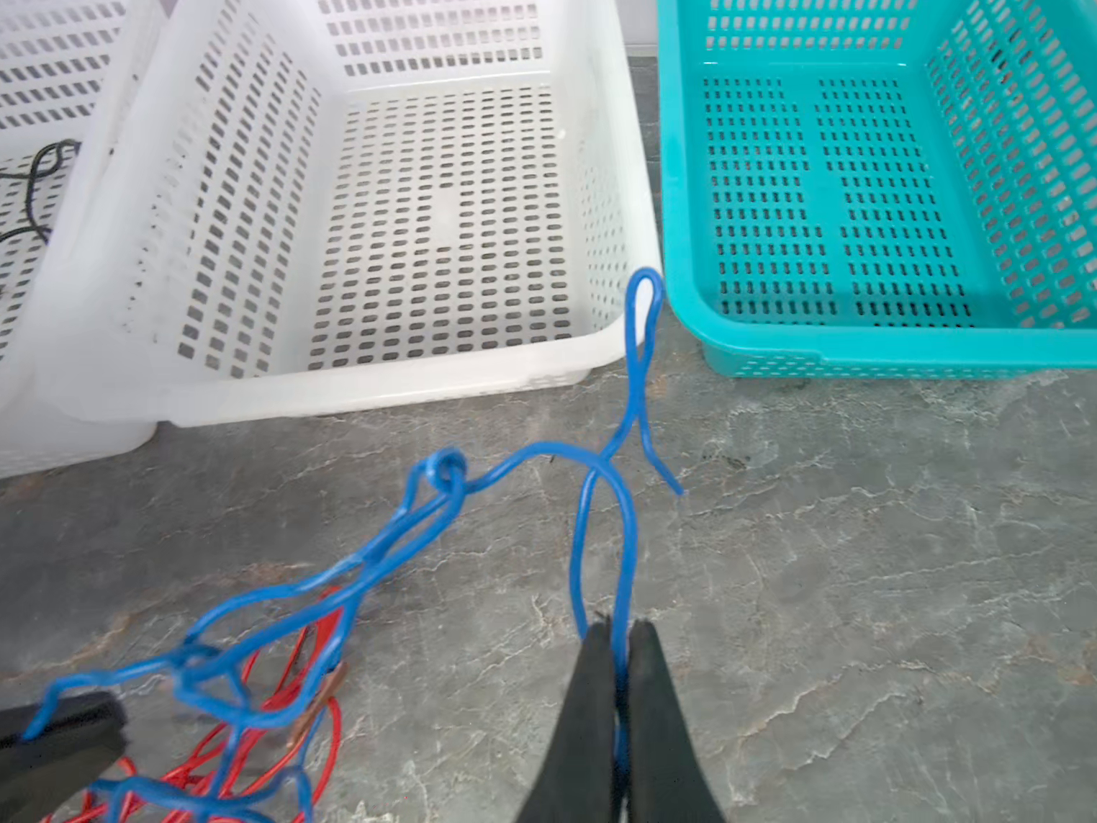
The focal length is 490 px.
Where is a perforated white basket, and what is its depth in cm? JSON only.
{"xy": [371, 227], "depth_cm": 34.9}
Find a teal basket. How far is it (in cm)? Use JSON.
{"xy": [942, 203], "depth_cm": 35.9}
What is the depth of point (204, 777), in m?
0.227
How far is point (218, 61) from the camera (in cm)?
30.2
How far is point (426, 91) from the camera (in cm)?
40.7
